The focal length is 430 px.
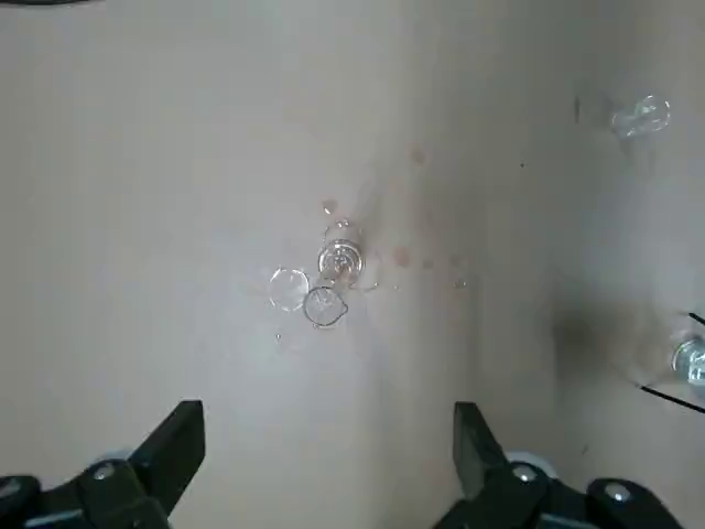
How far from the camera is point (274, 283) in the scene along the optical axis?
22.00 inches

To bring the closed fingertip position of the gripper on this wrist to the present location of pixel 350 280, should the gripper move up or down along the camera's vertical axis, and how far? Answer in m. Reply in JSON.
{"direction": "up", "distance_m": 0.038}

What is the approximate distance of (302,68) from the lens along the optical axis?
20.36 inches

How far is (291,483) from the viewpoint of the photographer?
1.975 feet

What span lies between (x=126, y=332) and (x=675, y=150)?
743 mm

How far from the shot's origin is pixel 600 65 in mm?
510

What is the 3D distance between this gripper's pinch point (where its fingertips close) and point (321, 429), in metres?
0.465

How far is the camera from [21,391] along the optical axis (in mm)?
589

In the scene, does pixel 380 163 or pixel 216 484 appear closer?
pixel 380 163

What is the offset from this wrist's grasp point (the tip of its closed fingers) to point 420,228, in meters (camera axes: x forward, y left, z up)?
(0.388, -0.092, 0.104)

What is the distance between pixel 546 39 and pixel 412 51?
0.528ft

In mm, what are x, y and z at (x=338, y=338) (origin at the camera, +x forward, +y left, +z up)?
(568, 21, -91)

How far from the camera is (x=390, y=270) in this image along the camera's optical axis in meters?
0.553

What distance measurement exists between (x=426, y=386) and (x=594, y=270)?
10.40 inches

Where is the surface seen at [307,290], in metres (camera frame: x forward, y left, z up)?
(0.559, 0.061, -0.026)

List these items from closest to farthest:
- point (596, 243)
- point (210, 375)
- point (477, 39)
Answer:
point (477, 39)
point (596, 243)
point (210, 375)

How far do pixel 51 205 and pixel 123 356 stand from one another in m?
0.218

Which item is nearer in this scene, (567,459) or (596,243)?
(596,243)

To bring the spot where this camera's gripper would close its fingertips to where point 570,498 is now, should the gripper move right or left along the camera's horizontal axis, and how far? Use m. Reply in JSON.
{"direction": "right", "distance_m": 0.057}

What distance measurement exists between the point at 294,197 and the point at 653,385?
53.7cm

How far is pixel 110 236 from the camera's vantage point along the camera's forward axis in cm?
55.3

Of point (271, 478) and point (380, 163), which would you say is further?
point (271, 478)

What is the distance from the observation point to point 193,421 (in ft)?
0.440

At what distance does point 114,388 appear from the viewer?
586mm

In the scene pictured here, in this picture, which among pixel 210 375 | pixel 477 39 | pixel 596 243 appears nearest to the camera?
pixel 477 39

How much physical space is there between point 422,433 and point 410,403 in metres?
0.047

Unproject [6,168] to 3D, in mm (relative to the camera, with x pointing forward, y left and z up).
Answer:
(542, 446, 131)
